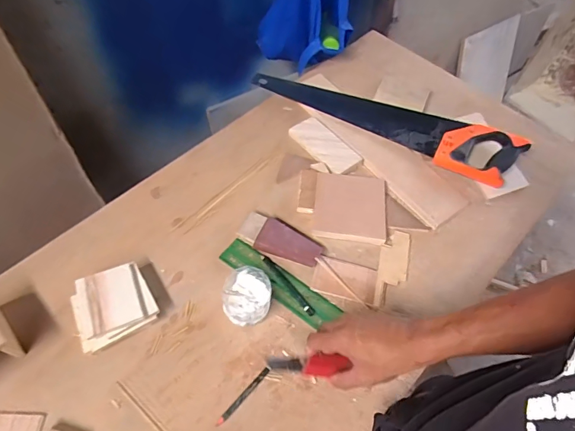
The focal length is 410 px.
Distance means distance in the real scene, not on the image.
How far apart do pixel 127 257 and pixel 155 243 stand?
44 millimetres

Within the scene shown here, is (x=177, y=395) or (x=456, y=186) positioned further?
(x=456, y=186)

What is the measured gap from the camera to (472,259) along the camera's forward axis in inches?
26.16

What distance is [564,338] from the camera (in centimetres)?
39.9

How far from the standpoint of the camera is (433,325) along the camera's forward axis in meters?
0.45

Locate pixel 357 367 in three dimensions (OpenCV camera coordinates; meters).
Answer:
(0.082, 0.178, 0.483)

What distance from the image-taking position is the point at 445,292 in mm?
628

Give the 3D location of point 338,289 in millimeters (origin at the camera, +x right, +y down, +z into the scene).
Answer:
(76, 111, 616)

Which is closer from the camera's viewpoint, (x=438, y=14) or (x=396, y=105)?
(x=396, y=105)

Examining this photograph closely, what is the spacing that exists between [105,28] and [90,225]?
0.44m

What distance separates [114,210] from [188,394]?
316mm

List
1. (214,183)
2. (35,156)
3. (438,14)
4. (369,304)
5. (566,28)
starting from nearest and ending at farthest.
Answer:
(369,304) < (214,183) < (35,156) < (438,14) < (566,28)

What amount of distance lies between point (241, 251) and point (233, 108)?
566 mm

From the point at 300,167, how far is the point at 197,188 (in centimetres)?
18.5

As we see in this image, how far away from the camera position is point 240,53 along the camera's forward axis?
104.7cm

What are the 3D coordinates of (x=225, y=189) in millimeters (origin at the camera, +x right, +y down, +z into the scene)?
(-108, -45, 717)

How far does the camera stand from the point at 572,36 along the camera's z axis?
73.48 inches

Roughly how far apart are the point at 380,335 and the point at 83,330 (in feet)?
1.25

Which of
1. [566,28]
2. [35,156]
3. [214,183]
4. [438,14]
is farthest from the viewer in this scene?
[566,28]

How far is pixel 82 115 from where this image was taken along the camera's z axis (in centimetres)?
88.5

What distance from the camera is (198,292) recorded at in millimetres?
608

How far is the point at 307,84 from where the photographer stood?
32.92 inches

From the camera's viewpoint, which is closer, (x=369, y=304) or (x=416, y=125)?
(x=369, y=304)
